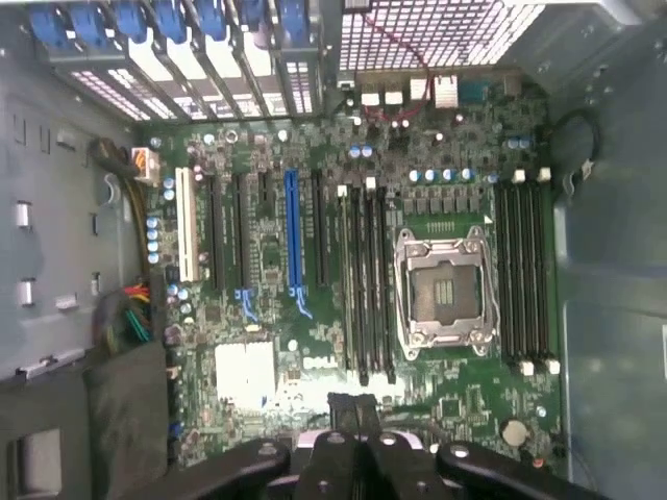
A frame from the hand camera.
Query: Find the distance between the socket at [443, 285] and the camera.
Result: 321 millimetres
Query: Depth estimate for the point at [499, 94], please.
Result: 320 millimetres
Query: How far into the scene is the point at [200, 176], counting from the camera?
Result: 311 millimetres
